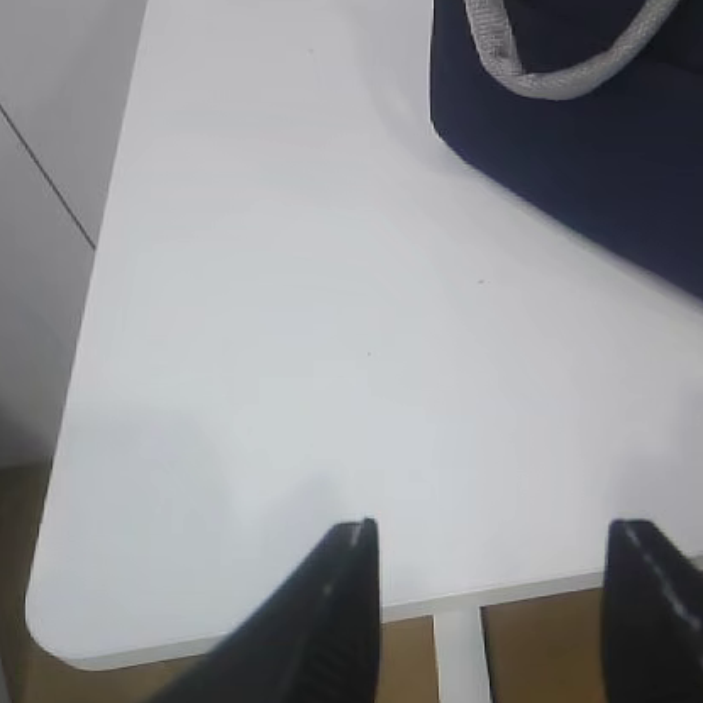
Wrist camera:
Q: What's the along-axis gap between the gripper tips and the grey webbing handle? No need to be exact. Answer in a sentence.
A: Measured along the approach axis, the fingertips are short of the grey webbing handle by 23 centimetres.
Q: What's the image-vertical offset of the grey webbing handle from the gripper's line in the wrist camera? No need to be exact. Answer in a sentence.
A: From the hand camera's perspective, the grey webbing handle is offset from the gripper centerline by 8 centimetres up.
